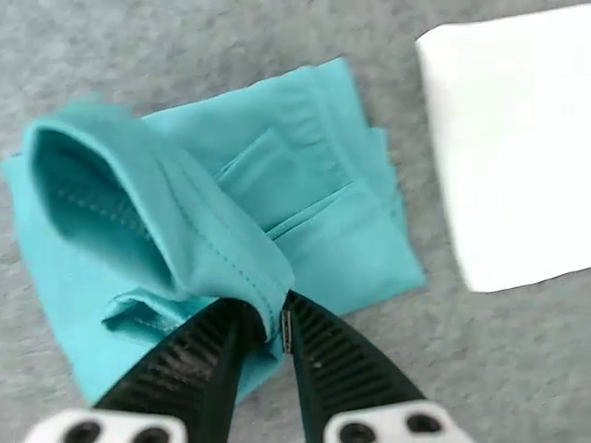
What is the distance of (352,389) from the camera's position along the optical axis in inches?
3.33

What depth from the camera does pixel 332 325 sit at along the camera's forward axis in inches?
4.25

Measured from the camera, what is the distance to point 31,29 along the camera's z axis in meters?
0.20

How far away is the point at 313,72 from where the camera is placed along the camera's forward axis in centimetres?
21.2

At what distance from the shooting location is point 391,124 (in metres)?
0.23

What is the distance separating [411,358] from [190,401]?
195 mm

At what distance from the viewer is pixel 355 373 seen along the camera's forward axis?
0.09 metres

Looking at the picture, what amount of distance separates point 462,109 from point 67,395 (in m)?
0.25

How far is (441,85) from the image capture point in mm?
222

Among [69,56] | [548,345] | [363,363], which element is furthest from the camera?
[548,345]

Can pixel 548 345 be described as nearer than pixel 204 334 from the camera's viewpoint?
No

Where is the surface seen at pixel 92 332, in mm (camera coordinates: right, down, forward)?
(-86, 51, 188)

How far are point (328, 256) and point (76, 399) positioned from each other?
14.9 centimetres

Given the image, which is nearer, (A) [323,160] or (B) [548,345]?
(A) [323,160]

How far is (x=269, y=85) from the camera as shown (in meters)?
0.21

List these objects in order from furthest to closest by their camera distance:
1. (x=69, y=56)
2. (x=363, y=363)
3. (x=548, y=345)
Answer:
(x=548, y=345)
(x=69, y=56)
(x=363, y=363)

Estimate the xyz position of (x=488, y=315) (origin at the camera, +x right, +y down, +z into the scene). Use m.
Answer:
(0.121, 0.058, 0.253)

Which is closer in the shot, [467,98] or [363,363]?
[363,363]

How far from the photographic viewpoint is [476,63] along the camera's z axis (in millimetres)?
221

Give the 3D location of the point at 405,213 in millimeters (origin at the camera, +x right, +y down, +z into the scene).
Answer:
(67, -2, 238)

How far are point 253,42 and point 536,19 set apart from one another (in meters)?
0.15

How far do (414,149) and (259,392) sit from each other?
6.29 inches

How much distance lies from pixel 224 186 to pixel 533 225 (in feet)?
0.54
